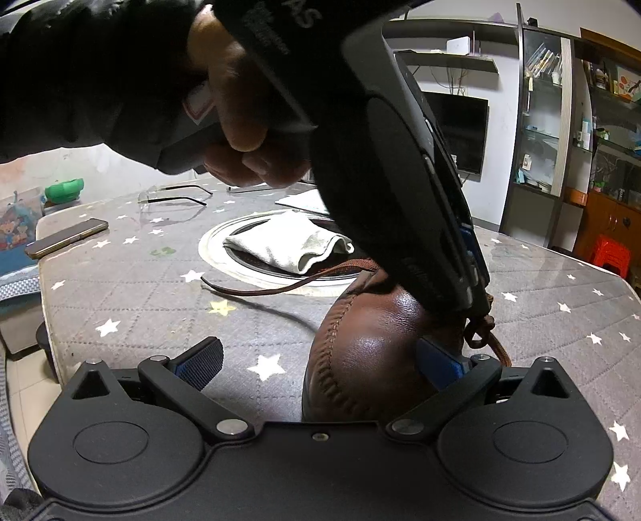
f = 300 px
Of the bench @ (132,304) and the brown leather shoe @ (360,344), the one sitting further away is the bench.
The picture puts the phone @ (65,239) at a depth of 36.6 centimeters.
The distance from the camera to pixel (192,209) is 56.4 centimeters.
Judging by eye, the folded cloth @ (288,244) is 39.0 centimeters from the camera.
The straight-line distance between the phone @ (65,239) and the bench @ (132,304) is 28.2 centimeters.
